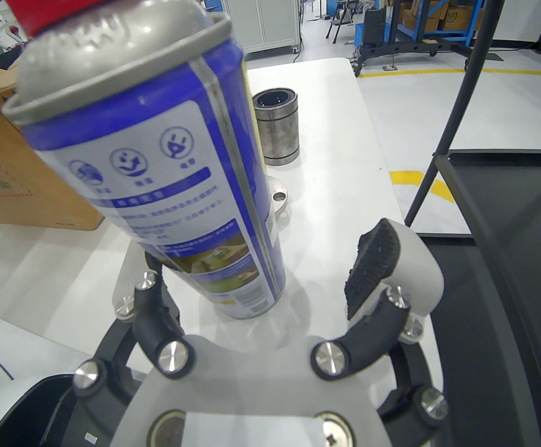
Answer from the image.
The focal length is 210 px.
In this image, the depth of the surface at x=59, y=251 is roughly 224 millimeters.
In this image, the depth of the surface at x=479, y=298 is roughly 616 millimeters.
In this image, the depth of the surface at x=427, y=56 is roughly 2015 millimeters.
